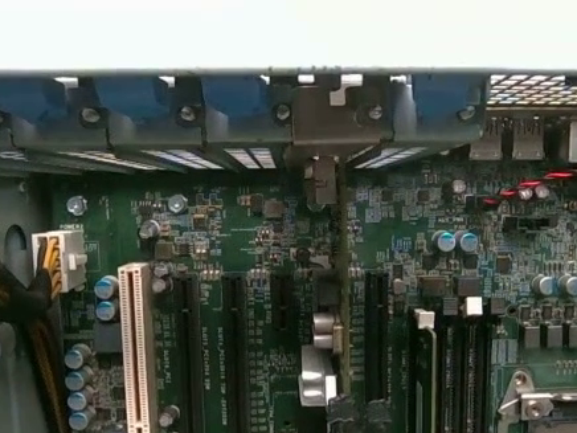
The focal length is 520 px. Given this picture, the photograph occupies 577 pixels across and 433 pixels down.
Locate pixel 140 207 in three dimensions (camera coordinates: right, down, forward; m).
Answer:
(-0.061, -0.003, 0.224)

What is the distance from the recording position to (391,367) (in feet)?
0.738

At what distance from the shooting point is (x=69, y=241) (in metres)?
0.208

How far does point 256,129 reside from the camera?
4.53 inches

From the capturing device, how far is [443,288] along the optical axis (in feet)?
0.724

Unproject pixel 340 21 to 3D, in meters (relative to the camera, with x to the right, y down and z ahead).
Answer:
(0.007, -0.027, 0.075)

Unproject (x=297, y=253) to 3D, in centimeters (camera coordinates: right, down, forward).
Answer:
(0.4, 1.6, 22.3)

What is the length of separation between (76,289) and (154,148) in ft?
0.397

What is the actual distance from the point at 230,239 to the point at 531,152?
12.9 centimetres

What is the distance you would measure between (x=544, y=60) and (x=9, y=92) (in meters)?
0.093

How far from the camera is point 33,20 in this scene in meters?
0.075

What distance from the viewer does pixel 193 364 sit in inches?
8.77

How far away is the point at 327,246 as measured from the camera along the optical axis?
0.224m

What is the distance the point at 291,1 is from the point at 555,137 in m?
0.170

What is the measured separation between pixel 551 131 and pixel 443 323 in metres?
0.090

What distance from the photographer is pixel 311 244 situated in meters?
0.224

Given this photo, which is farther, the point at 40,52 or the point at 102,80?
the point at 102,80

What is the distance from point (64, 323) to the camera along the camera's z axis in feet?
0.741

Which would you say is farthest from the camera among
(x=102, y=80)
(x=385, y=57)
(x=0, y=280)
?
(x=0, y=280)

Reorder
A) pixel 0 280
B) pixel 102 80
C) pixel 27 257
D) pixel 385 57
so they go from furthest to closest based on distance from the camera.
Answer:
pixel 27 257
pixel 0 280
pixel 102 80
pixel 385 57

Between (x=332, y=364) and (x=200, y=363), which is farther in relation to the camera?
(x=200, y=363)

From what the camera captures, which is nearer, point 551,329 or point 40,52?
point 40,52

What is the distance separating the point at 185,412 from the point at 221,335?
38 mm
